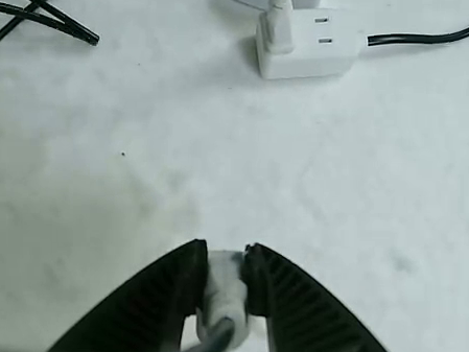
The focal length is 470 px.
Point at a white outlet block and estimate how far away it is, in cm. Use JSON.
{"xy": [313, 45], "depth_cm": 23.1}
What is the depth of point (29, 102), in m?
0.229
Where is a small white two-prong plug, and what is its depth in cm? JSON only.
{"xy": [221, 296], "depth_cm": 12.0}
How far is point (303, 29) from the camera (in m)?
0.232
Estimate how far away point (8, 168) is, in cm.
21.8
